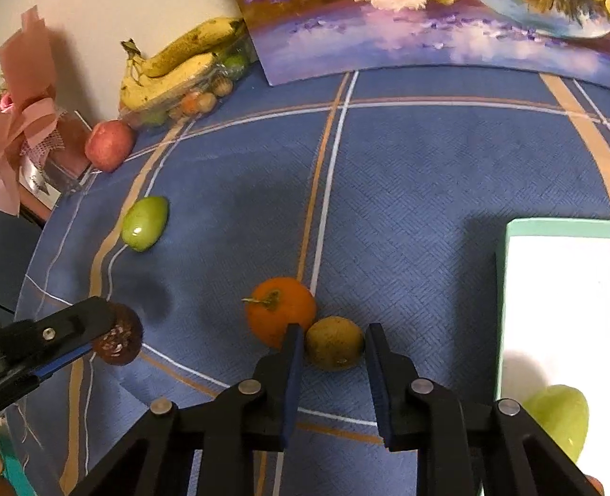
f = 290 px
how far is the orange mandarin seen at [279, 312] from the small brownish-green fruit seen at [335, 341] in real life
0.030 m
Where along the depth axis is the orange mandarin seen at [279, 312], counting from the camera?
0.132 m
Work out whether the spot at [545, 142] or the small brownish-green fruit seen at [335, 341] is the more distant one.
the spot at [545, 142]
